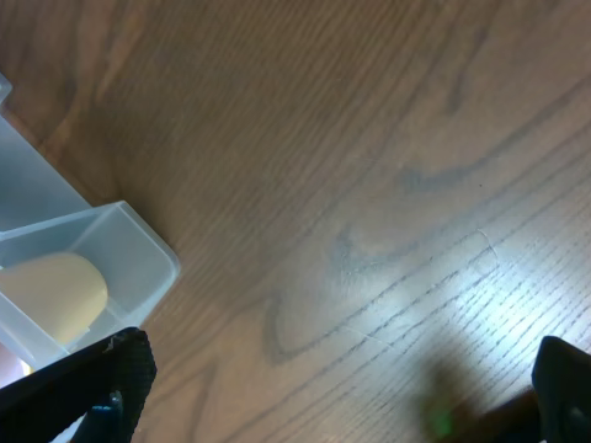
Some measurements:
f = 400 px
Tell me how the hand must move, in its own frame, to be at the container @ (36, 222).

227 millimetres left, 53 millimetres down, 195 millimetres forward

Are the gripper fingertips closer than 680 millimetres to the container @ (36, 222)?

yes

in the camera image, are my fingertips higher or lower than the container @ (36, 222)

lower

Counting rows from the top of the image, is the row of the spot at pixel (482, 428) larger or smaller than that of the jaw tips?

larger

